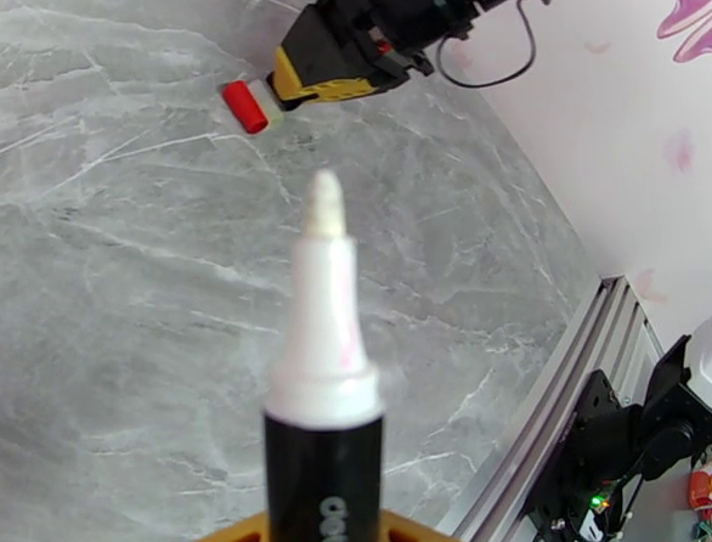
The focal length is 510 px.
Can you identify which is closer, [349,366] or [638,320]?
[349,366]

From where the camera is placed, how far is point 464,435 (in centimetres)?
33.9

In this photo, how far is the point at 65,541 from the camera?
17.4 centimetres

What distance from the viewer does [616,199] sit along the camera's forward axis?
60.3cm

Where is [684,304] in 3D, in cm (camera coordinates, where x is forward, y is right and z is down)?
(59.7, 46.3, 4.4)

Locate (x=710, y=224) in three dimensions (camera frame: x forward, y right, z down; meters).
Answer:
(0.539, 0.467, -0.063)

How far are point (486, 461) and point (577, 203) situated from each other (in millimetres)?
424

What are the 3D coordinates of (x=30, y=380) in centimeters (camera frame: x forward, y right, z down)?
(19.6, -15.0, 5.1)

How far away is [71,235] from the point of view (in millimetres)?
236

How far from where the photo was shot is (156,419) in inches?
8.90

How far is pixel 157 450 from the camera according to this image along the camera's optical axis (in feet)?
0.722

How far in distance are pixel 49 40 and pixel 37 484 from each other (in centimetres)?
27.8

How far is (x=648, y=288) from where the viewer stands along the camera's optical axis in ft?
2.036

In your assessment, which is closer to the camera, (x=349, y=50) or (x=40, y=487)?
(x=40, y=487)

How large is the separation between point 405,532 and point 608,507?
42.8cm

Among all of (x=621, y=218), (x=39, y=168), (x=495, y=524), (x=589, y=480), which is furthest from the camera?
(x=621, y=218)

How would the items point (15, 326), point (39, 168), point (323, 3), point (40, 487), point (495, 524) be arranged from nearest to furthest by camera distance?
point (40, 487) < point (15, 326) < point (39, 168) < point (323, 3) < point (495, 524)

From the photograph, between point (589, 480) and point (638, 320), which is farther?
point (638, 320)

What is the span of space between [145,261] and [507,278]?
314 mm

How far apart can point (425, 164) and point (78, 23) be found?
0.314m

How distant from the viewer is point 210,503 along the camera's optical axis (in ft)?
0.733

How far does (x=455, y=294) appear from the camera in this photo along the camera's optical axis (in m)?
0.394

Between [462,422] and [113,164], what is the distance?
0.284 m
